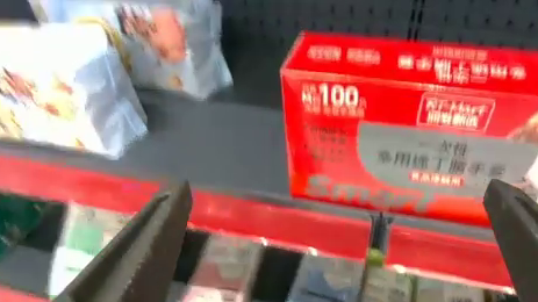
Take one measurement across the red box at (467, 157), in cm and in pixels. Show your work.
Physical span ≈ 12.9 cm
Endpoints: (462, 221), (478, 47)
Span in pixels = √((478 − 462)² + (221 − 47)²) = 175 px
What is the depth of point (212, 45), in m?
0.432
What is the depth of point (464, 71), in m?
0.247
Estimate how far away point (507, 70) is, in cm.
24.7
